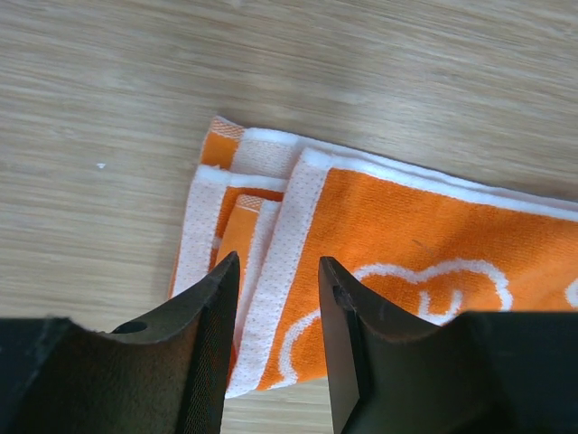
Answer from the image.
* **pixel (382,312)/pixel (299,350) closer to camera:** Pixel (382,312)
* **pixel (367,154) z distance from camera:** 17.3 cm
* **pixel (542,334) distance from lens:** 3.4 cm
* **viewer distance to pixel (519,97):** 16.7 cm
